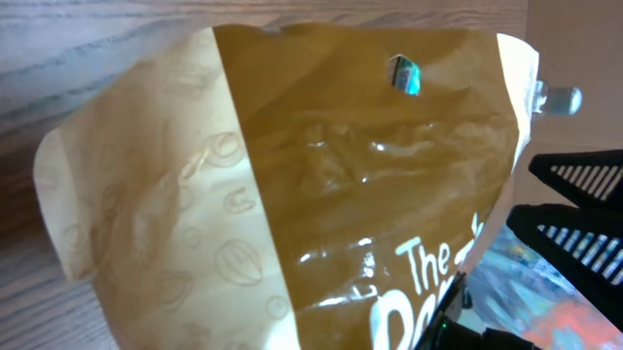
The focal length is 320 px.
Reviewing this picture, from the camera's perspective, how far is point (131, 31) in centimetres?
17.9

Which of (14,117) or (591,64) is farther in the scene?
(591,64)

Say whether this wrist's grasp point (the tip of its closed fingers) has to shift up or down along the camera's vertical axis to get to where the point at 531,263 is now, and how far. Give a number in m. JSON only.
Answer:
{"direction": "down", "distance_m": 0.248}

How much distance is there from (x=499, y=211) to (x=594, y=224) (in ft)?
2.388

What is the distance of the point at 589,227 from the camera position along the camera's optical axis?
16.0cm

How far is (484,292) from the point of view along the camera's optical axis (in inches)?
44.43

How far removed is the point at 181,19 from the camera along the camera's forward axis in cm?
19.7

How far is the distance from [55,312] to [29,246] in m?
0.041

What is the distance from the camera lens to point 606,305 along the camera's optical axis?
16.0cm

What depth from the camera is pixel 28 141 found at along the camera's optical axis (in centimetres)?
15.5

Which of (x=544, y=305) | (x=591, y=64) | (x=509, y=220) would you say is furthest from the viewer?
(x=544, y=305)

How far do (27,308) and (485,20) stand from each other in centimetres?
68.7

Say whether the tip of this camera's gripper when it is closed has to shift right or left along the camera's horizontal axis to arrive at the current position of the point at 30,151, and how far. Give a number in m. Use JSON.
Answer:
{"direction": "left", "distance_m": 0.139}

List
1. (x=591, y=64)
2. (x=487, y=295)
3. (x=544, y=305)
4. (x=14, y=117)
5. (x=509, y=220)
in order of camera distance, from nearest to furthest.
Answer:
(x=14, y=117) < (x=509, y=220) < (x=591, y=64) < (x=544, y=305) < (x=487, y=295)

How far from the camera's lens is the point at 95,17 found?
0.167 meters

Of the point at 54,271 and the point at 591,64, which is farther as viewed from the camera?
the point at 591,64

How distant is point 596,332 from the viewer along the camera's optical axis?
92.4cm

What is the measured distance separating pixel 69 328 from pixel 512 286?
1229 millimetres

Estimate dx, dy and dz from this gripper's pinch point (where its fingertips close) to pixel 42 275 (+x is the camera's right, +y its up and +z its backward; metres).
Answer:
(-0.143, -0.019, -0.072)

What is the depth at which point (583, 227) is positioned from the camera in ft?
0.533

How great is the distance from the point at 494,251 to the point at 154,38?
118.9 centimetres

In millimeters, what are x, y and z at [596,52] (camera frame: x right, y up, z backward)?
(604, 264, -667)

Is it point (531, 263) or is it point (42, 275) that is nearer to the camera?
point (42, 275)

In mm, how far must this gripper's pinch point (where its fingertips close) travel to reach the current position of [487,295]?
1266

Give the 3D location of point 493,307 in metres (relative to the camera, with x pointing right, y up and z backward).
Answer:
(0.644, -0.470, -1.117)

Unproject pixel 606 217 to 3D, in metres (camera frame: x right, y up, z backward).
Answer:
(0.147, -0.021, -0.156)

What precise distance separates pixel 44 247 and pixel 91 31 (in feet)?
0.384
